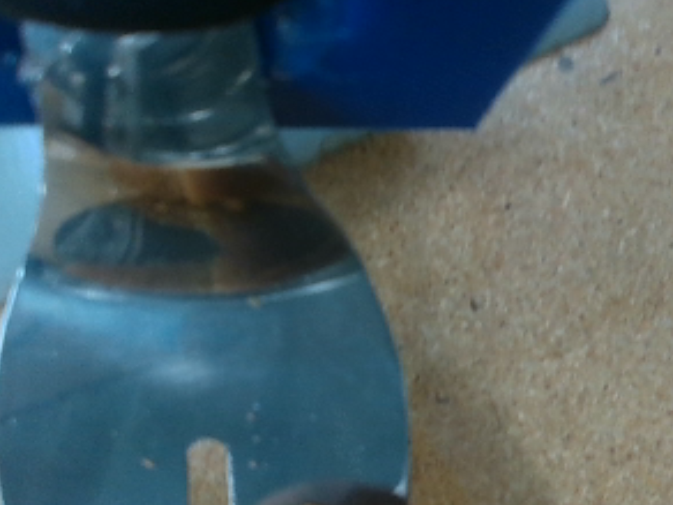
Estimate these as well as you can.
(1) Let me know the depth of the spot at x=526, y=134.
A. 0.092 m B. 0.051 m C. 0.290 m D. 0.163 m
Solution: D
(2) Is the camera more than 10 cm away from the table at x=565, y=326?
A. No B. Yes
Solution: B
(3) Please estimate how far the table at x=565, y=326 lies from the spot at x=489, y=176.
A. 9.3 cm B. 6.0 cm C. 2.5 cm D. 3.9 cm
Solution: D
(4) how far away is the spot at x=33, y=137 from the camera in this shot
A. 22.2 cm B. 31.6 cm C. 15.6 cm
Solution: C
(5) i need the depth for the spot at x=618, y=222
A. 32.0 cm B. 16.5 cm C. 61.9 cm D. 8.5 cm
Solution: B
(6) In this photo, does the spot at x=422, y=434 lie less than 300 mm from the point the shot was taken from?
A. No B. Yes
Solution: B
